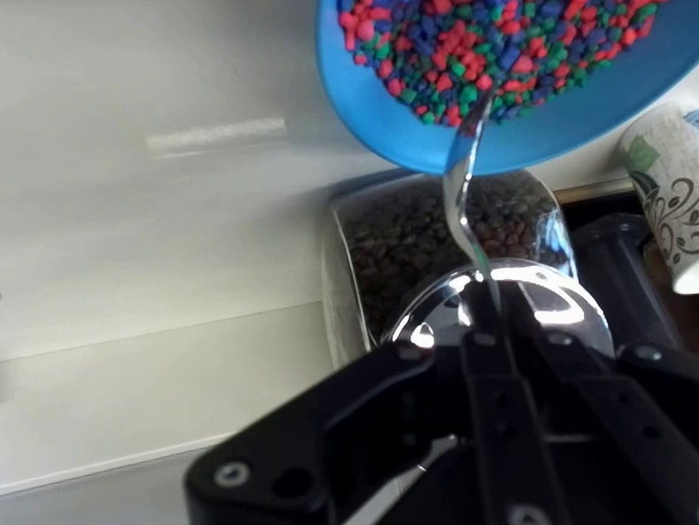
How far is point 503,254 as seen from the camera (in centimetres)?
28.2

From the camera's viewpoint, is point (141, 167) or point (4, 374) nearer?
point (141, 167)

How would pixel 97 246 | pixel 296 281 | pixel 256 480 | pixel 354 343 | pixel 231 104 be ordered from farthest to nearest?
pixel 296 281 > pixel 97 246 > pixel 354 343 > pixel 231 104 > pixel 256 480

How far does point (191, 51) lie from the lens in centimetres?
25.2

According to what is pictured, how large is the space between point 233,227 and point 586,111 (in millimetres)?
235

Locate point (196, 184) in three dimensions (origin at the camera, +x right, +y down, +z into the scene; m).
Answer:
(-0.091, -0.047, 0.330)

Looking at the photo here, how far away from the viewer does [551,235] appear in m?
0.293

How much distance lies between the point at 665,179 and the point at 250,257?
29.5cm

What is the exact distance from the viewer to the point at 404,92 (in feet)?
0.796

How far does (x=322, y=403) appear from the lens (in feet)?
0.338

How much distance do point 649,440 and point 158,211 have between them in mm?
318

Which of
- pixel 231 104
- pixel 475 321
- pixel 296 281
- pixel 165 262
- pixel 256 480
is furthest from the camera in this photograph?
pixel 296 281

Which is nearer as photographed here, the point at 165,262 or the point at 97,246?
the point at 97,246

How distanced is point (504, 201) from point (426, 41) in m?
0.111

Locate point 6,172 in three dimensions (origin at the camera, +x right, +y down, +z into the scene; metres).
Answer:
(-0.177, -0.047, 0.294)

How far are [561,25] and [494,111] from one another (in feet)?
0.157

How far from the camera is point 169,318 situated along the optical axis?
0.470m

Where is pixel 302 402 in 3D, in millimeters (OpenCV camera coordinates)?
(-9, 27, 104)

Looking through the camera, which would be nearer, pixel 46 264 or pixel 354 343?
pixel 354 343

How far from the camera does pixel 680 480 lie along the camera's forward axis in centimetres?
7.1

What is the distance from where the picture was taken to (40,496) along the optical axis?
1.445 feet

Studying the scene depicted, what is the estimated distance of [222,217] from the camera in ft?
1.190

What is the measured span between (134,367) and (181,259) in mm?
135
